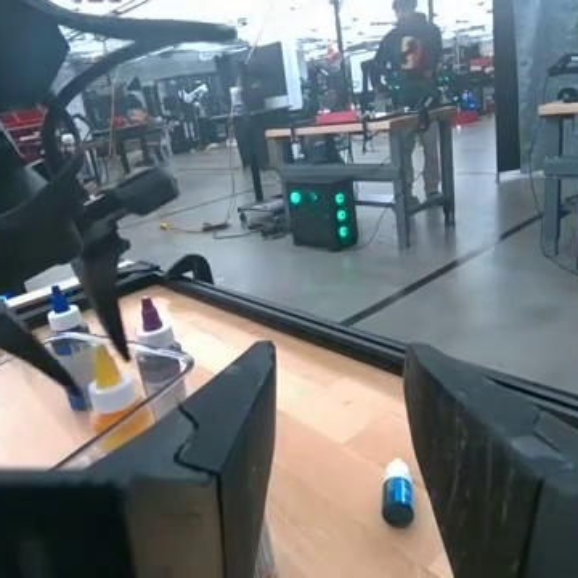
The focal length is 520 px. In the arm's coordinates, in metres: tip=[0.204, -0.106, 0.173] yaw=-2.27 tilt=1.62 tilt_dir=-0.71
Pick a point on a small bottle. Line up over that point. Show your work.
Small bottle: pixel (397, 487)
Spot straight below the gripper: below the picture
Offset right in the picture ≈ 0.030 m
Offset up in the picture ≈ 0.161 m
Picture right, in the arm's axes = (cos(yaw), sin(yaw)) = (cos(-2.27), sin(-2.27)) = (-0.644, -0.765)
Picture up, in the arm's axes = (-sin(yaw), cos(yaw)) = (0.765, -0.644)
Move = offset right · picture right + offset up · picture up = 0.030 · (-0.644, -0.765) + 0.161 · (0.765, -0.644) = (0.104, -0.127) m
New position = tip + move = (0.204, -0.106) + (0.104, -0.127) = (0.308, -0.233) m
Distance to move = √(0.104² + (-0.127)²) = 0.164 m
Lined up before moving (within 0.02 m)? 0.164 ≥ 0.02, so no
